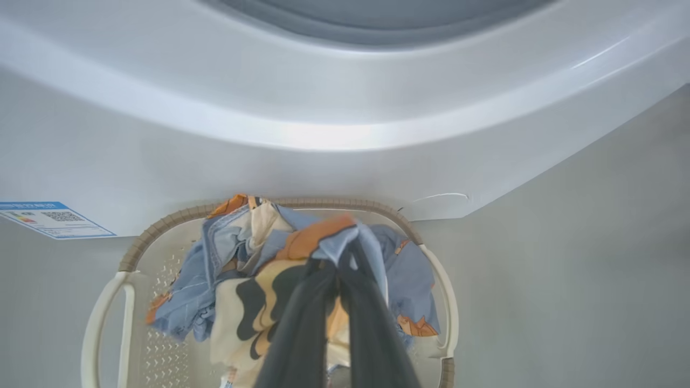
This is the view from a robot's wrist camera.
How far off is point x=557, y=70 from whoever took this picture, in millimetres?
186
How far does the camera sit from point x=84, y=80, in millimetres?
128
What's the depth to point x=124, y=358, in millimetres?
198
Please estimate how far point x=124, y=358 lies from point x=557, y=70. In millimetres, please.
392
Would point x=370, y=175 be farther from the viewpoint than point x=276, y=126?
Yep
